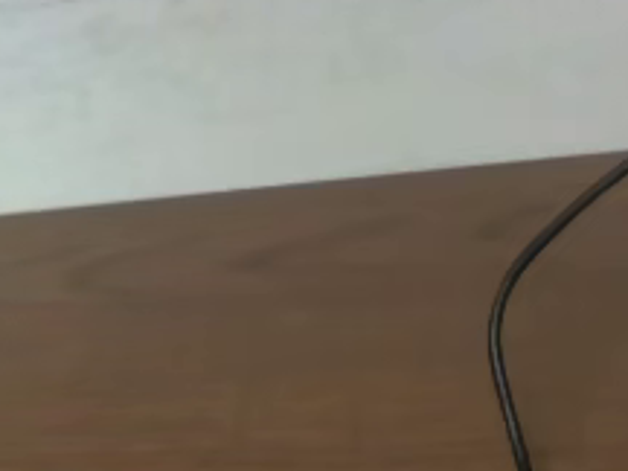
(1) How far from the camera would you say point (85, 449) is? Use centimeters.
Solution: 39.3 centimetres
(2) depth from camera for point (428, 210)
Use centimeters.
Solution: 55.3 centimetres
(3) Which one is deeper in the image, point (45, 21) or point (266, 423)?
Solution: point (45, 21)
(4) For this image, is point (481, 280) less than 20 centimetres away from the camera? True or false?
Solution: false
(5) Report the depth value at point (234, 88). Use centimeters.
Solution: 60.0 centimetres
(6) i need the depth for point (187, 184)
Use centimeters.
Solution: 63.2 centimetres
